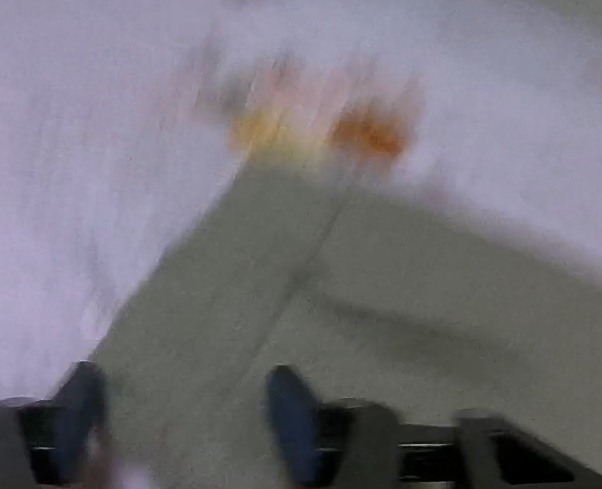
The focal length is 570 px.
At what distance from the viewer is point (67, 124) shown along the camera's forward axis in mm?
273

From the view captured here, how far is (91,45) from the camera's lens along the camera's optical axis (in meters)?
0.361

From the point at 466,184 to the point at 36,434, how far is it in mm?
301

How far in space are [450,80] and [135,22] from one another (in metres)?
0.279

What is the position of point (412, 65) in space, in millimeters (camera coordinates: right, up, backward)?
(107, 162, -496)

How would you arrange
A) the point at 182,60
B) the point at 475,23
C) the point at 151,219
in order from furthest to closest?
the point at 475,23
the point at 182,60
the point at 151,219

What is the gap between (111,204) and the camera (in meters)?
0.233

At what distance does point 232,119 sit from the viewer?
329 mm

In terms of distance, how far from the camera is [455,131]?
0.402 m

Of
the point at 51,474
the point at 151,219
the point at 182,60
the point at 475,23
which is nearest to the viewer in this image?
the point at 51,474

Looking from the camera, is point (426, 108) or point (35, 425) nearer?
point (35, 425)

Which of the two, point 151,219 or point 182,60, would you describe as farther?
point 182,60

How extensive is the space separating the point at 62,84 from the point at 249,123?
0.115 metres

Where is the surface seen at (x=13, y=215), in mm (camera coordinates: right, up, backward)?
(-115, 12, -206)

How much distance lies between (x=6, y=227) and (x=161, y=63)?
205mm

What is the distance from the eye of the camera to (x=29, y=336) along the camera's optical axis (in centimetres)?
16.6

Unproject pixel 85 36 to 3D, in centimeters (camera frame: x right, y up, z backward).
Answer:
(-15.3, 15.4, -37.2)

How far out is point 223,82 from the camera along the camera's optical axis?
14.42 inches

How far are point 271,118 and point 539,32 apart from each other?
2.327 ft

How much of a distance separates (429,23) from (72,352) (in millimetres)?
617

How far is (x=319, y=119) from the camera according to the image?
1.187 feet

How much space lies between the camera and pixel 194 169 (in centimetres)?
27.4
